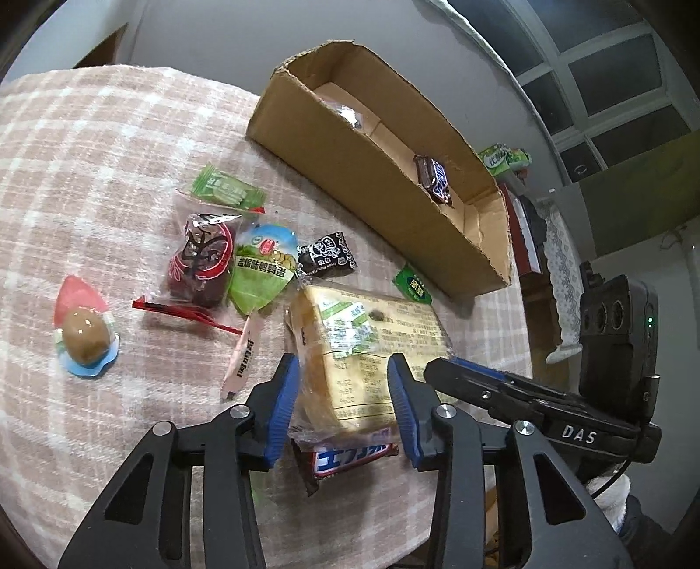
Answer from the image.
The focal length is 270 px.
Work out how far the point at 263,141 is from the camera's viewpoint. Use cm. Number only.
16.7

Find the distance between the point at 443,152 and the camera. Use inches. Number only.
11.1

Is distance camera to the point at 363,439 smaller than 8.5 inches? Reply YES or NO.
YES.

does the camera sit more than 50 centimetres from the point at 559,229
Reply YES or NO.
YES.

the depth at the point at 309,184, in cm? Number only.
19.2

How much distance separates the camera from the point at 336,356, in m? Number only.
0.125

